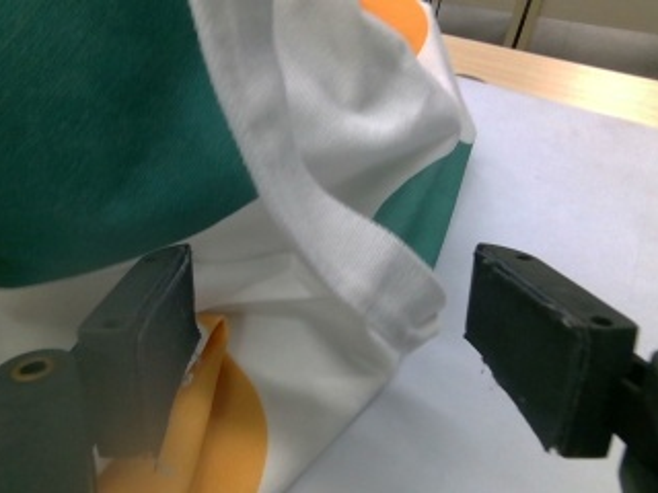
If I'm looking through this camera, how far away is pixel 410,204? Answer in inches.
9.8 inches
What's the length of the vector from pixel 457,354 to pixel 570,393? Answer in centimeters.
14.4 centimeters
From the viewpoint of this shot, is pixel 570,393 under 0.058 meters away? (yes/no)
No
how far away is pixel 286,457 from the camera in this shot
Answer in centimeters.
17.3 centimeters
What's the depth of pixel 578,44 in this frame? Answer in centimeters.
151.8 centimeters
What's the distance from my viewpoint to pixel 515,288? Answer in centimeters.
8.7 centimeters
